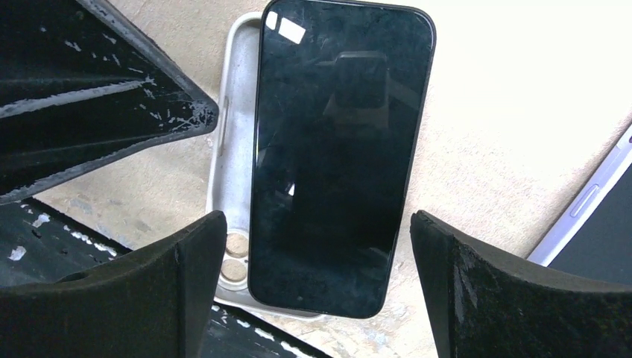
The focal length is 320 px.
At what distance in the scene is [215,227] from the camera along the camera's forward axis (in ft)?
0.43

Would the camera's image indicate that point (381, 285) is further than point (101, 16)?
Yes

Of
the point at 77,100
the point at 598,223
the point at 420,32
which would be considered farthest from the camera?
the point at 598,223

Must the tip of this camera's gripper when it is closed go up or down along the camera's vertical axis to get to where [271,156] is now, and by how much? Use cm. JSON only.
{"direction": "up", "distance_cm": 2.8}

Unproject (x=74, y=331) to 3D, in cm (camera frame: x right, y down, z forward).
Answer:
(-4.5, 2.7, 5.8)

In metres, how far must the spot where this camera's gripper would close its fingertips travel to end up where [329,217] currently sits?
0.005

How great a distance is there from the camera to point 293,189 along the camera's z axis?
0.15 metres

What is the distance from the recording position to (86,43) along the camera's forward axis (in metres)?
0.08

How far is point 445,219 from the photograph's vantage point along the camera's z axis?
0.17 metres

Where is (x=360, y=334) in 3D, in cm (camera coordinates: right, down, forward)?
(2.3, 9.1, 19.6)

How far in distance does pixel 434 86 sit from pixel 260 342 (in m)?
0.18

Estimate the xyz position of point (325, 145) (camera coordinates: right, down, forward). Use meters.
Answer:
(0.001, -0.017, 0.140)

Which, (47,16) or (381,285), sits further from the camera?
(381,285)

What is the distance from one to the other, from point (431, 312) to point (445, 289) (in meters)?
0.02

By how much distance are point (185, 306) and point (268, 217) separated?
0.06 meters

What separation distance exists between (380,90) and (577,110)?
0.10 m

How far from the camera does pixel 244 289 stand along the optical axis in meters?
0.19

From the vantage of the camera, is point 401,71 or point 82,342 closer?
point 82,342

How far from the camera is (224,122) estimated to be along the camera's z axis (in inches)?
6.35

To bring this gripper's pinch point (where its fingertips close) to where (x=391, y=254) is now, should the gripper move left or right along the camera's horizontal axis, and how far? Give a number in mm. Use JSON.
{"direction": "right", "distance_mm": 35}

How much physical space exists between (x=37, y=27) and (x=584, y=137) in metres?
0.21

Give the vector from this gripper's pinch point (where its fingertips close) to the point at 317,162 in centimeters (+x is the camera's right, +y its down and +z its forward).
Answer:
(0.0, -2.5, -0.7)

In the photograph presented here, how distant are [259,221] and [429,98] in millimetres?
99

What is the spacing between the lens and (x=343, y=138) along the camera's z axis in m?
0.14

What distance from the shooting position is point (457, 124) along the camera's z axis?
15.4 cm

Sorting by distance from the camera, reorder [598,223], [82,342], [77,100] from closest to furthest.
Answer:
[82,342] → [77,100] → [598,223]

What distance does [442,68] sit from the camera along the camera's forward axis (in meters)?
0.15
